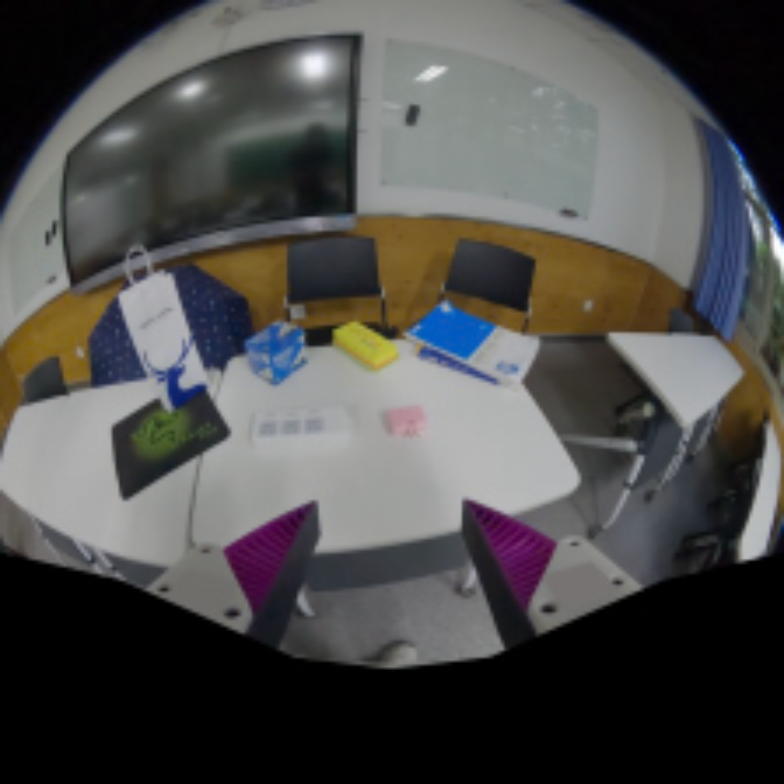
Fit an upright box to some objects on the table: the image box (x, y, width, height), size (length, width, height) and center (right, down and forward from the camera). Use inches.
pink sticky note pad: [385, 406, 42, 28], [2.6, 1.8, 0.9], [1.0, 2.2, 22.6] in

